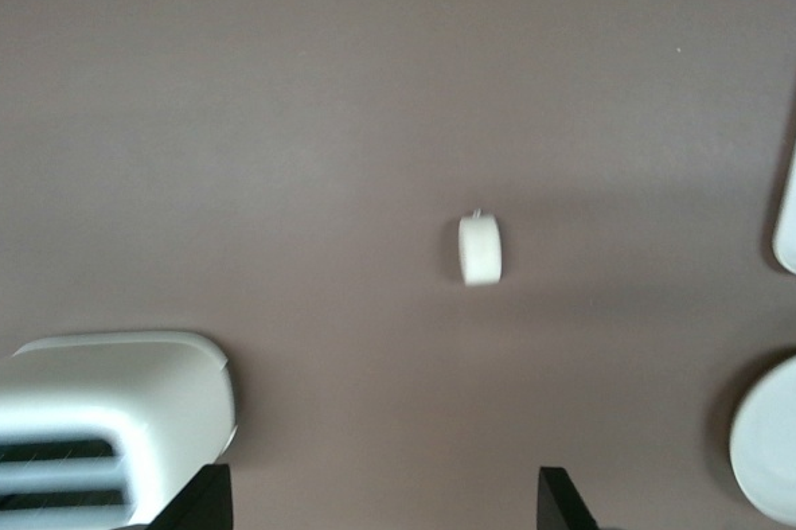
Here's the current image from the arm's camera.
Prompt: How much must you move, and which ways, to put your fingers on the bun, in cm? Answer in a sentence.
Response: I can touch the bun with my fingertips by moving 6.8 cm to the right, 8.0 cm up and 32.3 cm forward.

